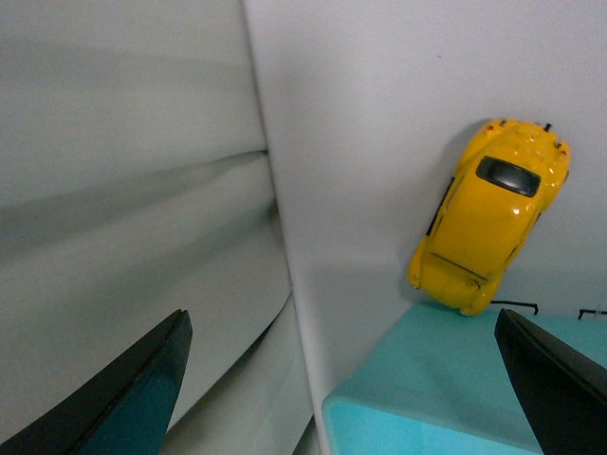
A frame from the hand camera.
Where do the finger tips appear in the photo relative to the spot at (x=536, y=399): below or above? The finger tips appear above the spot at (x=536, y=399) in the photo.
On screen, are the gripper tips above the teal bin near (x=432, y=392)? Yes.
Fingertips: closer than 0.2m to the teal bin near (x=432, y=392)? Yes.
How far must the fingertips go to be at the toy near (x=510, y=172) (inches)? It's 5in.
